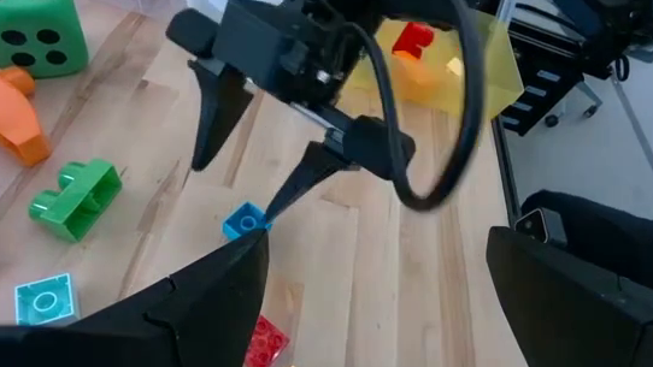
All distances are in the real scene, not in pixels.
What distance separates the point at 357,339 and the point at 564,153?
80.11 inches

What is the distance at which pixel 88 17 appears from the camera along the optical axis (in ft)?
1.55

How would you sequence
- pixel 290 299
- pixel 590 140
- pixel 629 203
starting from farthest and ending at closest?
1. pixel 590 140
2. pixel 629 203
3. pixel 290 299

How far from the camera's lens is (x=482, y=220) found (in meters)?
0.45

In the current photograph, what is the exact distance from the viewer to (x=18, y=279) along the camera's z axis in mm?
305

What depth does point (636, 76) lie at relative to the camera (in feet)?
8.61

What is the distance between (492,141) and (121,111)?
46.0 cm

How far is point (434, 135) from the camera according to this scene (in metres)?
0.51

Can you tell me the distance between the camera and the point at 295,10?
0.790 ft

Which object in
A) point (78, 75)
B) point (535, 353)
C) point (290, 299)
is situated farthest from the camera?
point (78, 75)

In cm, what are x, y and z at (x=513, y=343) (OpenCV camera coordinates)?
(18.3, 15.6, 37.3)

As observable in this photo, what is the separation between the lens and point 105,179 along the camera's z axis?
342 millimetres

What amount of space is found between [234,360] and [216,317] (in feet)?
0.05

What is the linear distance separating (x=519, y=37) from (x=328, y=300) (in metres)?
0.61

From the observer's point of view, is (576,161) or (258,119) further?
(576,161)

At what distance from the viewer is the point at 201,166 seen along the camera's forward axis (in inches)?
11.77

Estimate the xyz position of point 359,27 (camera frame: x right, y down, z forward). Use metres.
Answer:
(0.021, -0.098, 0.242)

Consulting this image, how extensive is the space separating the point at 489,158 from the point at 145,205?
0.41 metres

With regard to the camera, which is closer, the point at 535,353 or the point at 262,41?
the point at 535,353

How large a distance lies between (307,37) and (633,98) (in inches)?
121.21

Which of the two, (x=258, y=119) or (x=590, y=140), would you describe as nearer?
(x=258, y=119)

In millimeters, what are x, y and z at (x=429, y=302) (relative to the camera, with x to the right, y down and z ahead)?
(100, 116, 376)

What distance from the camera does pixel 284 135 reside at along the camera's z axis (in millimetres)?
446
